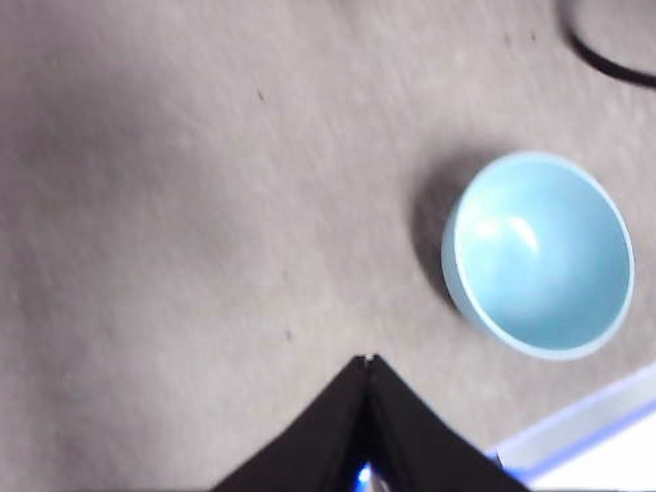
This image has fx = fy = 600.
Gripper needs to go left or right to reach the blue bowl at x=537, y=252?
I'd say right.
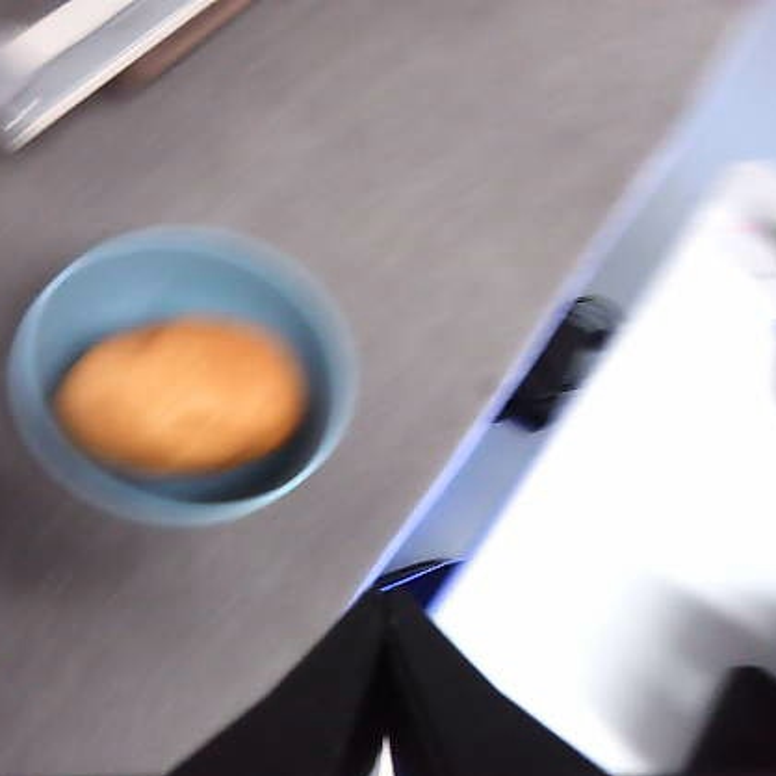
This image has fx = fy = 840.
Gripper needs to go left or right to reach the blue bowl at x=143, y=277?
I'd say left.
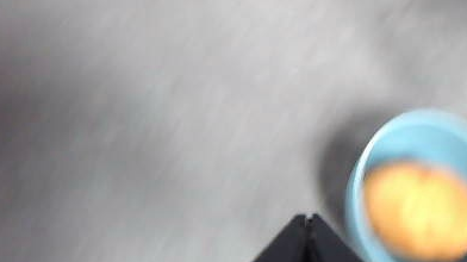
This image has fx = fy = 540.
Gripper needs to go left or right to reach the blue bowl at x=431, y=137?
I'd say right.
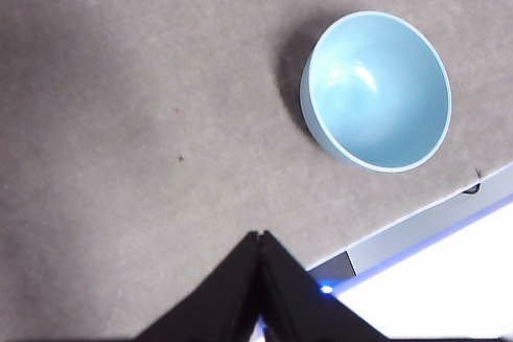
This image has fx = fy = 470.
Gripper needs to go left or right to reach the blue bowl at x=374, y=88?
I'd say right.
